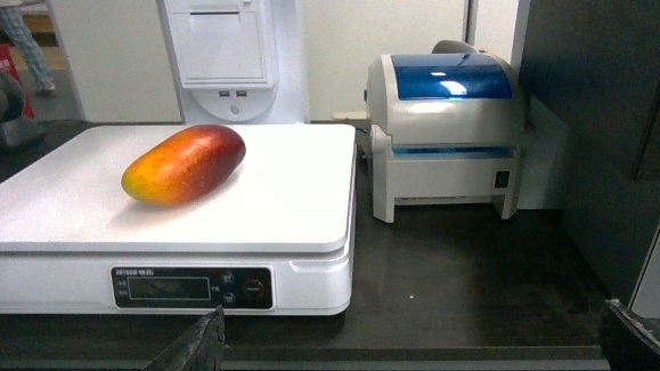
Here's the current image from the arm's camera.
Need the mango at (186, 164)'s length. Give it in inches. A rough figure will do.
~4 in
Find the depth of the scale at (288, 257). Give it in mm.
~372 mm
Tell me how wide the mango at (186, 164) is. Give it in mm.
~59 mm
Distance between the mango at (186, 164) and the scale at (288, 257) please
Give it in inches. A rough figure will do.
~5 in
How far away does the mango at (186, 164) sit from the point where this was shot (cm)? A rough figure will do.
~39 cm
